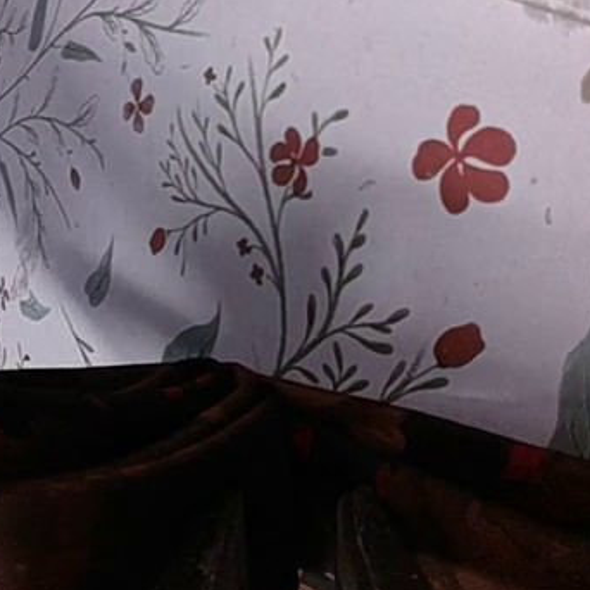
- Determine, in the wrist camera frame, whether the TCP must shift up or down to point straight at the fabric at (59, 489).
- Up
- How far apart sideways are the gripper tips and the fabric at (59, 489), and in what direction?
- Left by 1.2 inches
